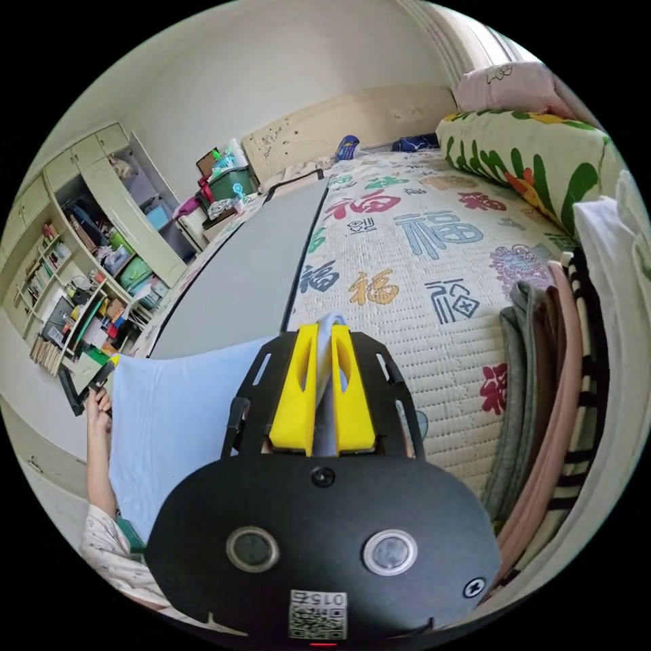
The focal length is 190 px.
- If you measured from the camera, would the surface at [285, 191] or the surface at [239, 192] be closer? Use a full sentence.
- For the surface at [285, 191] versus the surface at [239, 192], closer to the camera is the surface at [285, 191].
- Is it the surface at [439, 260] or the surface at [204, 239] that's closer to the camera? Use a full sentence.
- Measured from the camera, the closer of the surface at [439, 260] and the surface at [204, 239] is the surface at [439, 260].
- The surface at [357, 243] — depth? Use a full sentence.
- The surface at [357, 243] has a depth from the camera of 390 millimeters.
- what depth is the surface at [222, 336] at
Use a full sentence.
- The distance from the camera to the surface at [222, 336] is 335 millimeters.
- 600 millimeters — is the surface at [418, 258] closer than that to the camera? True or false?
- True
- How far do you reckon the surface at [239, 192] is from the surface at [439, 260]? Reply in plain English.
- Straight-line distance, the surface at [239, 192] to the surface at [439, 260]: 2177 millimeters.
